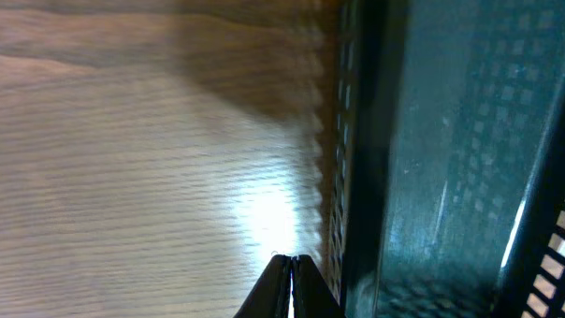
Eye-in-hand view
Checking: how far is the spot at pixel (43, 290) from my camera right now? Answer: Around 163 mm.
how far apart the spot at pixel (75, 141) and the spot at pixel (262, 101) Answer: It's about 85 mm.
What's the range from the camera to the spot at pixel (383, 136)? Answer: I'd estimate 138 mm.
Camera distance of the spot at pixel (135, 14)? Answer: 119 mm, roughly.
